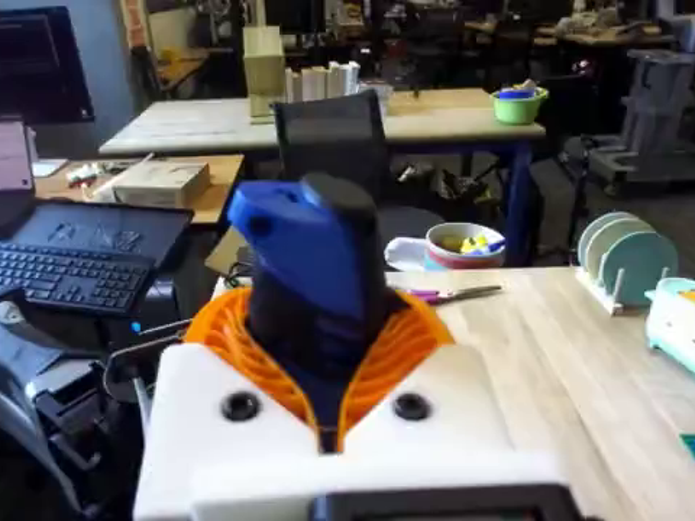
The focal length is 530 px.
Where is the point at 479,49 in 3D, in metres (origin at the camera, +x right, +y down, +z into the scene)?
(0.981, -1.572, 3.974)

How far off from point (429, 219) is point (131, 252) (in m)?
1.065

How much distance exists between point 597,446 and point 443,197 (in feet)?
6.570

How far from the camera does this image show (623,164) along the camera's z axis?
10.287 feet

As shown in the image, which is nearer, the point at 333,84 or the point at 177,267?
the point at 177,267

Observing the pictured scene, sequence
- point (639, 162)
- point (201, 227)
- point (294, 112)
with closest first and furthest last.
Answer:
1. point (201, 227)
2. point (294, 112)
3. point (639, 162)

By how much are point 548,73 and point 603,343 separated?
11.167ft

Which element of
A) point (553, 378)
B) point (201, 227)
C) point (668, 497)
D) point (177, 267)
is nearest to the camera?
point (668, 497)

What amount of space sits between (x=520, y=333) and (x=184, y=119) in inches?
64.15

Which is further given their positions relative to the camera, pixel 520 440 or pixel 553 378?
pixel 553 378

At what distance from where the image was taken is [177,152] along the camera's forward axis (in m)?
1.696

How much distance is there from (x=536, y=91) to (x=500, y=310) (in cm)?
153.4

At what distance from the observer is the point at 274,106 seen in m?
1.717

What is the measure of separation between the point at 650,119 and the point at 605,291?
9.065 feet

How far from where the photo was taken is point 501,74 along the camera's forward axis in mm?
3876

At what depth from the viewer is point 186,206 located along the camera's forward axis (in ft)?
3.760

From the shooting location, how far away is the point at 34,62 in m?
1.508

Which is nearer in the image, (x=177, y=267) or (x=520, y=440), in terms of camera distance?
(x=520, y=440)

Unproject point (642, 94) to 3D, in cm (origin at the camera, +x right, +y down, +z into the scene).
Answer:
(166.8, -94.4, 307.6)

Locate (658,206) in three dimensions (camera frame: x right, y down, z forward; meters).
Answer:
(1.671, -0.294, 2.937)

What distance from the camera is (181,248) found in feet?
3.274

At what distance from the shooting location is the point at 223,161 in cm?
140.7

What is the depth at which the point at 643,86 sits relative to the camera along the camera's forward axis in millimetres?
3063
